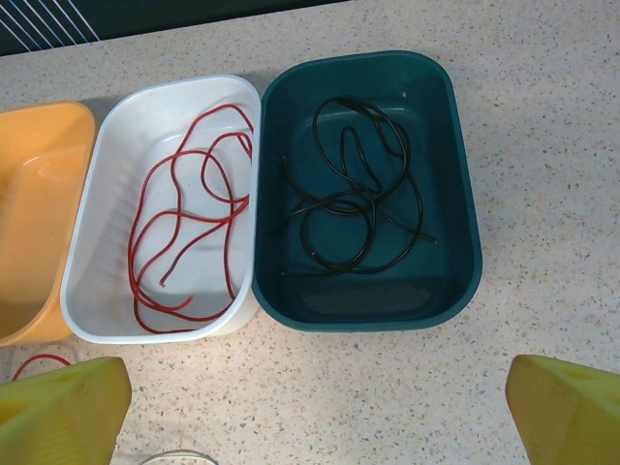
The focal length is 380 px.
Q1. Suppose the white tray at (145,108) and a cup placed at the exact middle of the image trade positions. Which way does the cup travel, left or right?
A1. Left

Q2. Scanning this image left to right, as in English, would you reach the white tray at (145,108) before or after the centre?
A2. Before

